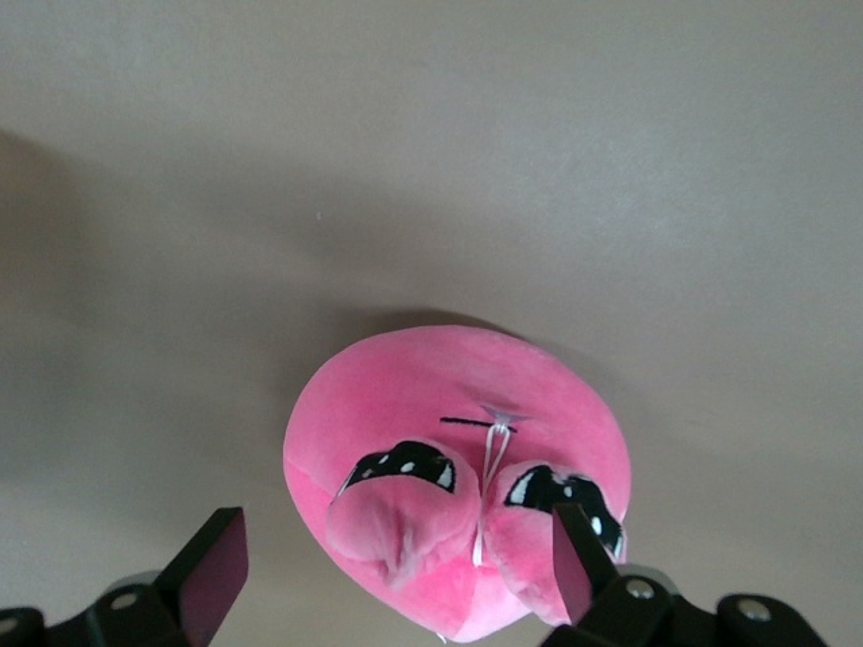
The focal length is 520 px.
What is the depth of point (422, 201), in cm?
32.1
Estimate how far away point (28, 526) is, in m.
0.399
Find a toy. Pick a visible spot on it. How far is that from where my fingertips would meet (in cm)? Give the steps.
Where the fingertips would meet: at (400, 515), depth ≈ 16.4 cm
Toy: at (433, 504), depth ≈ 19.8 cm
Ahead = object depth - fingertip depth = 19.8 - 16.4 = 3.4 cm
Right of the fingertips ≈ 1.0 cm
Down from the fingertips ≈ 0.8 cm
Distance = √(ahead² + right² + down²) = √(3.4² + 1.0² + 0.8²) = 3.6 cm
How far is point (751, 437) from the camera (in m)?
0.345
